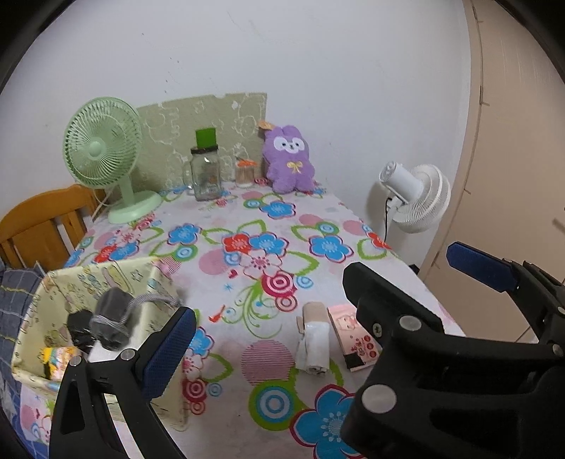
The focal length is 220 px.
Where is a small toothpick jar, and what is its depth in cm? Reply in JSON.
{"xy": [245, 173], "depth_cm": 58.7}
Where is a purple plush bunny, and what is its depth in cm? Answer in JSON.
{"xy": [290, 159], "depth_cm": 55.7}
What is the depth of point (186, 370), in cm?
19.5
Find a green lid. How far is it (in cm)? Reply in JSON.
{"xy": [206, 138], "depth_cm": 45.3}
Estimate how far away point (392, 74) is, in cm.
55.5
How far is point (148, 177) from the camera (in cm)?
56.6
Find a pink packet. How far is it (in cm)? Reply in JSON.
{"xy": [353, 339], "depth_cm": 23.0}
